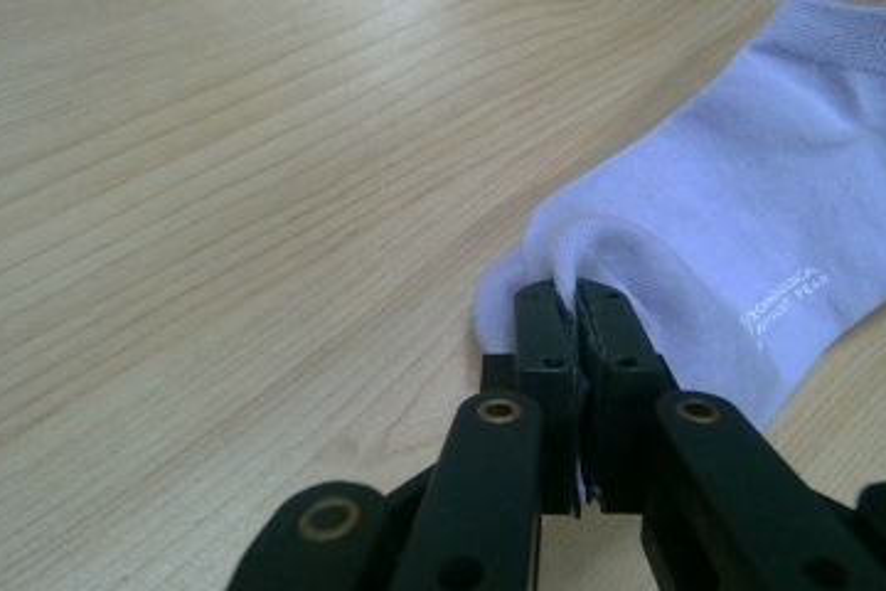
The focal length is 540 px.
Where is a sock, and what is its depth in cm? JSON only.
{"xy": [801, 200], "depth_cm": 15.9}
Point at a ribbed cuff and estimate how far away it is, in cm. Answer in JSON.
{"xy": [847, 35], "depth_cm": 14.5}
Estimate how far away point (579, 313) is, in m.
0.10
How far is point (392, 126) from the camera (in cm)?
17.8
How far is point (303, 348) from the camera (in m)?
0.14
